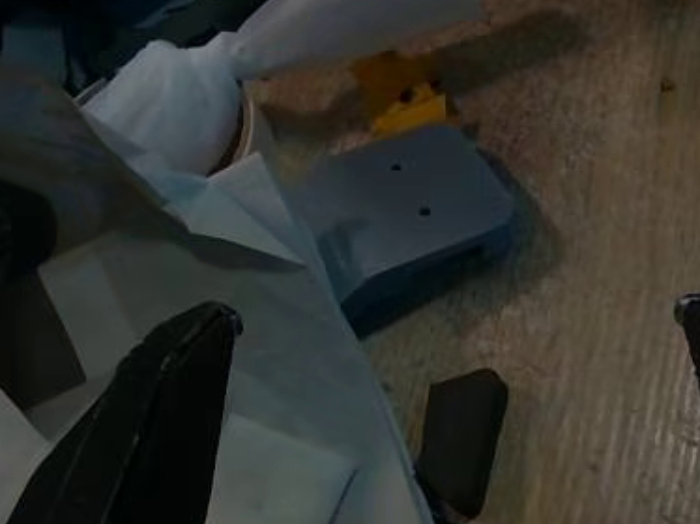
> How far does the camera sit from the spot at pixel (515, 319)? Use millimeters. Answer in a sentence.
The range from the camera to the spot at pixel (515, 319) is 213 millimeters.
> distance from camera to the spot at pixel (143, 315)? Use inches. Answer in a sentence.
In camera coordinates, the spot at pixel (143, 315) has a depth of 8.5 inches.
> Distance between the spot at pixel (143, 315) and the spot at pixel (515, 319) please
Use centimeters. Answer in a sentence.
In the real scene, the spot at pixel (143, 315) and the spot at pixel (515, 319) are separated by 10.3 centimeters, point to point.
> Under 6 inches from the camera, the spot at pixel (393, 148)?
no
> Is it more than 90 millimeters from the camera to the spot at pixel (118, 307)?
yes
